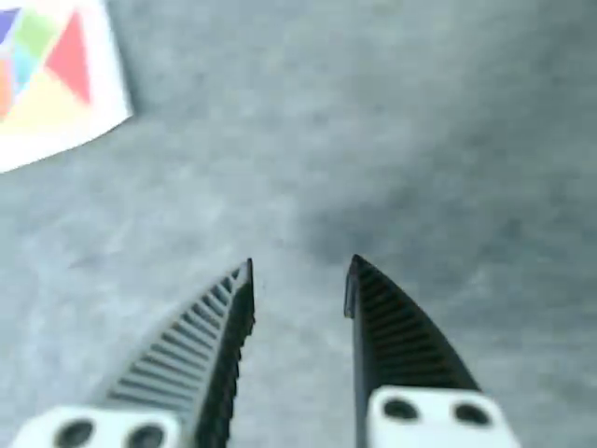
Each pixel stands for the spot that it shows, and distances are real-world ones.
distance from pixel (x=279, y=374) to pixel (x=69, y=384) is roughly 9.0 centimeters
A straight line from pixel (x=123, y=208) to pixel (x=477, y=292) would be 12.8 centimeters long.
In camera coordinates, pixel (x=335, y=357) has a depth of 14.8 centimeters.
As the crow flies, pixel (x=210, y=383) to pixel (x=335, y=357) is 7.3 centimeters.
The depth of pixel (x=210, y=383) is 8.3 centimeters.
Pixel (x=123, y=208) has a depth from the camera of 15.9 centimeters.
Pixel (x=336, y=127) sits 13.8 centimeters from the camera.
